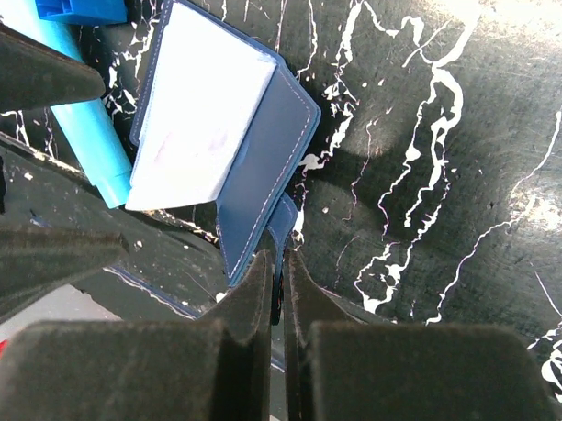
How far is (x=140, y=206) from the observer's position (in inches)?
8.47

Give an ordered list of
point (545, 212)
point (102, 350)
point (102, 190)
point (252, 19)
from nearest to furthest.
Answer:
point (102, 350) → point (545, 212) → point (252, 19) → point (102, 190)

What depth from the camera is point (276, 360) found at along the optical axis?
0.095m

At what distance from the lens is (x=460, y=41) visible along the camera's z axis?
16.0 cm

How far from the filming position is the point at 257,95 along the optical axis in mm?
193

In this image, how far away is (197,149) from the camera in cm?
20.0

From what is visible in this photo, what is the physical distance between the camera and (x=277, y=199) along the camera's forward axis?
0.156 meters

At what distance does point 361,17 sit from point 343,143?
0.205ft

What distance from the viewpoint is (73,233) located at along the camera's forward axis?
0.116m

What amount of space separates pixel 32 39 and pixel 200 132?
0.081m

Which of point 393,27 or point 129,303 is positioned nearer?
point 393,27

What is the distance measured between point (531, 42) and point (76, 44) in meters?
0.282

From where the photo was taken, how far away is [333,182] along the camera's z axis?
209mm

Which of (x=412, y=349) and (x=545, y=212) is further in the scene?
(x=545, y=212)

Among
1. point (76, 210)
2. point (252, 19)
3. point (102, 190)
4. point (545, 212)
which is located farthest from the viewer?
point (76, 210)

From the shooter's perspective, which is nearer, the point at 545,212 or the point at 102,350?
the point at 102,350

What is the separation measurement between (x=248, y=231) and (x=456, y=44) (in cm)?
12.8

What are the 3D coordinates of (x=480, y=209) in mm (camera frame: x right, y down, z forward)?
(100, 0, 179)

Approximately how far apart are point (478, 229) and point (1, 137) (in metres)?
0.415

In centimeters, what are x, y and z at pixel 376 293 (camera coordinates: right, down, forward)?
(5.8, 5.1, 22.0)

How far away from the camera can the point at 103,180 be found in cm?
25.8

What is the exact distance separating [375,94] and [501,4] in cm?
6.3

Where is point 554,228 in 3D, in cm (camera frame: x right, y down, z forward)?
(12.9, 0.9, 16.7)
